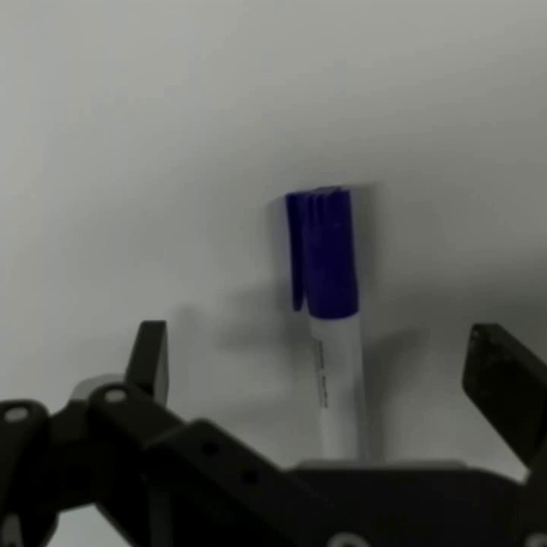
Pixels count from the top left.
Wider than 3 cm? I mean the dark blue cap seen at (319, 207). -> No
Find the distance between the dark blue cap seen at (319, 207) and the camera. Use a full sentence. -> The dark blue cap seen at (319, 207) has a depth from the camera of 16.0 cm.
